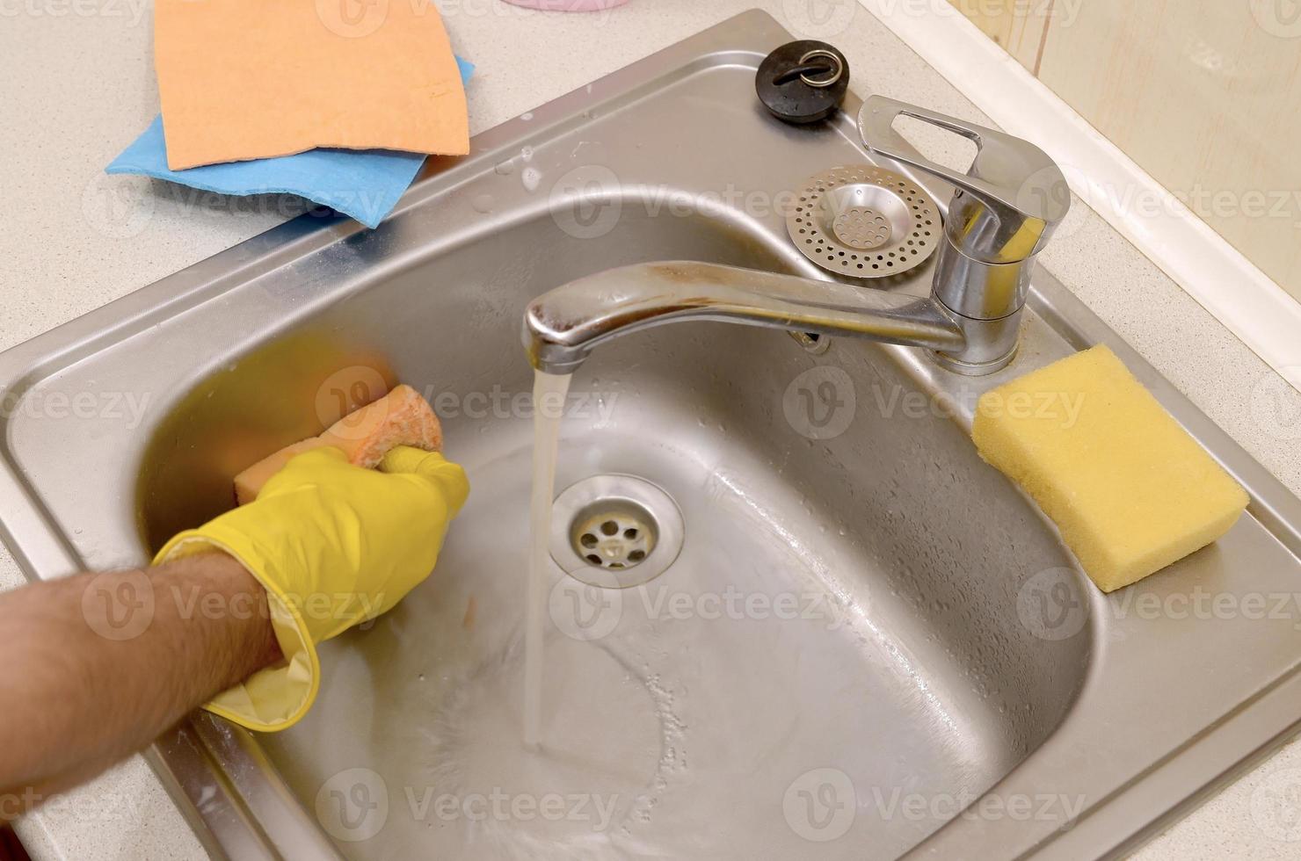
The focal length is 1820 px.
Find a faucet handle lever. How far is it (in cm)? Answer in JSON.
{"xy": [986, 190], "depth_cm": 81.4}
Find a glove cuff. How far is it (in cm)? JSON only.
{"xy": [292, 633], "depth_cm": 84.9}
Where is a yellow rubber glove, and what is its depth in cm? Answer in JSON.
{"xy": [328, 558], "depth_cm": 88.3}
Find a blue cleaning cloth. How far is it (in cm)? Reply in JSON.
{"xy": [292, 175], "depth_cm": 95.0}
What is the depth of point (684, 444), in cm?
108.5
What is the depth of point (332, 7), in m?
1.014
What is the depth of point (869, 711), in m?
0.974
